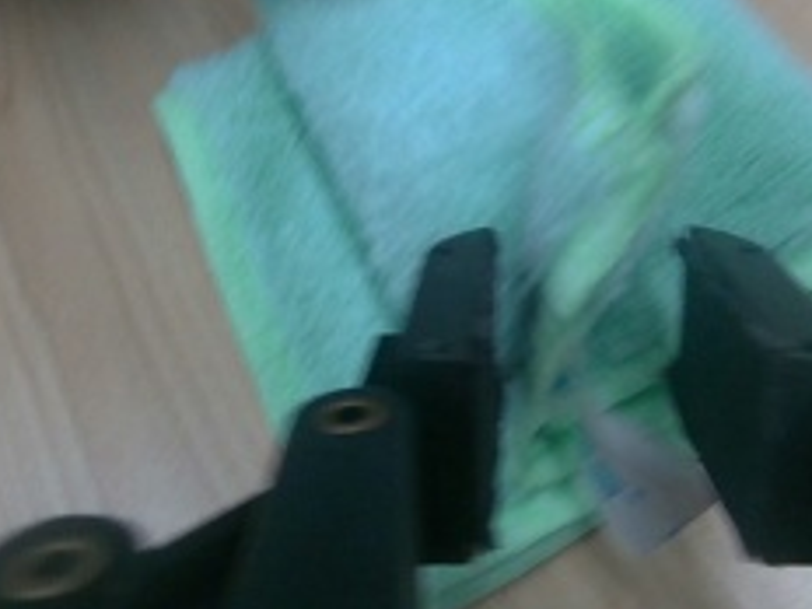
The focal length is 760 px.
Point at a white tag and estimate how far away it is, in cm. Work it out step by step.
Position in the image: (652, 484)
Edges: (599, 494), (677, 455)
Span in the image = sqrt((677 - 599)^2 + (494 - 455)^2) = 87 px
Physical span ≈ 1.2 cm
Depth = focal length * physical span / span in the image = 760 * 1.2 / 87 = 10.5 cm
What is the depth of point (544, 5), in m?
0.13
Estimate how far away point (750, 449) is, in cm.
7.5
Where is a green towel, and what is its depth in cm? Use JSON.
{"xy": [533, 85], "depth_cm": 12.0}
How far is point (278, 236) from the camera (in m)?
0.15
